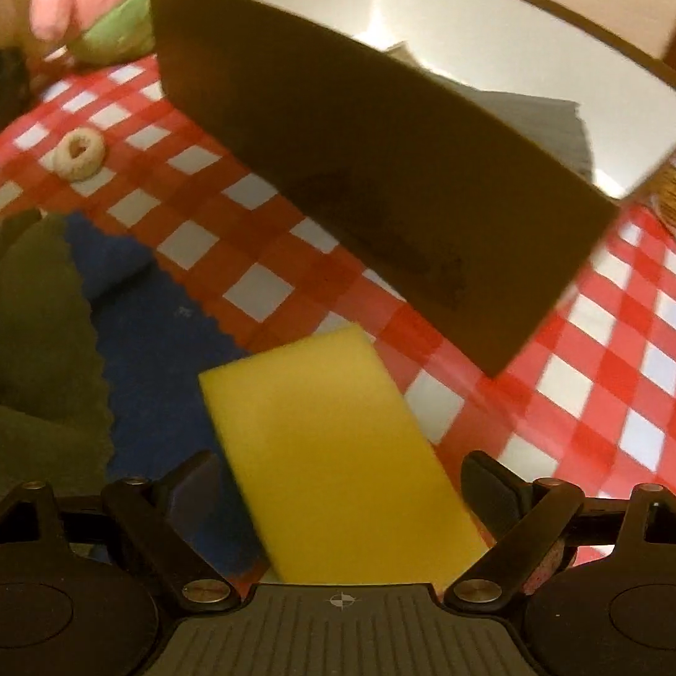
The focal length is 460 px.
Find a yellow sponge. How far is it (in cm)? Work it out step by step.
Position in the image: (336, 463)
Opposite edges: (248, 512), (427, 438)
Span in the image = √((427 - 248)² + (512 - 438)²) = 194 px
Physical span ≈ 7.0 cm
Depth = focal length × physical span / span in the image = 460 × 7.0 / 194 = 16.6 cm
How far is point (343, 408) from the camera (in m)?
0.170
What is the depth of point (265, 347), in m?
0.222
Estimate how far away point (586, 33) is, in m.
0.259
